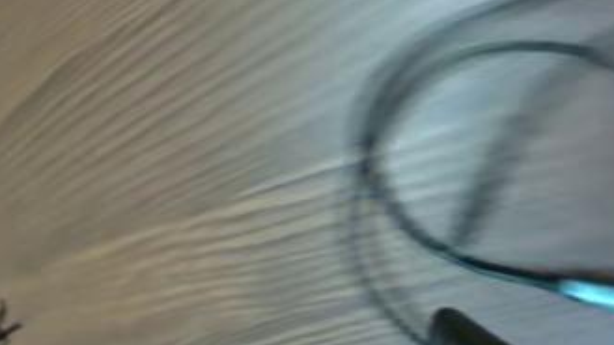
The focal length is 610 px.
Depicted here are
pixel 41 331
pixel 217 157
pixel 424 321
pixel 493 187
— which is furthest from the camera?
pixel 41 331

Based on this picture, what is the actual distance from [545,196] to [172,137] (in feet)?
0.65

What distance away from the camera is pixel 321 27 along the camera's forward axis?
30.6cm

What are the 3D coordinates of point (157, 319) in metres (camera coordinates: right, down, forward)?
(-0.096, 0.094, 0.387)

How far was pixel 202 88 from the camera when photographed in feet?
1.11

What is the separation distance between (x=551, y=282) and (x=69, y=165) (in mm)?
286

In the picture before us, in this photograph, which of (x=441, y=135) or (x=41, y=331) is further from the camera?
(x=41, y=331)

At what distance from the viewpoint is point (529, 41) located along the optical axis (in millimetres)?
274

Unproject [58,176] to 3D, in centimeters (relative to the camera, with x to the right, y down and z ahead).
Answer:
(-16.9, 0.3, 39.5)

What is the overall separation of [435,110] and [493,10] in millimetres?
52

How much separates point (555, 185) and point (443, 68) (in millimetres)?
70

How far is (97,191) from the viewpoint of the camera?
1.258 feet

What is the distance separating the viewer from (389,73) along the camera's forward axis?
0.981ft

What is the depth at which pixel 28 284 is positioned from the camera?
42.7cm

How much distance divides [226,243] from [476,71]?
166mm

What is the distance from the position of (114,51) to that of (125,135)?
0.05 metres

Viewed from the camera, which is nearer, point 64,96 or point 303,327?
point 303,327

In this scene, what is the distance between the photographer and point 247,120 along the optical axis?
333 mm

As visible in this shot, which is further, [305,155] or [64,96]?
[64,96]

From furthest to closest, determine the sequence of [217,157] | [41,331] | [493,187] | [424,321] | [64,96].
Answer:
1. [41,331]
2. [64,96]
3. [217,157]
4. [424,321]
5. [493,187]

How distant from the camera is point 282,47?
316mm

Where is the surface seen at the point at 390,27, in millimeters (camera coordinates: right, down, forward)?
(39, -70, 294)

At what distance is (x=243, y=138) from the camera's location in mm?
336
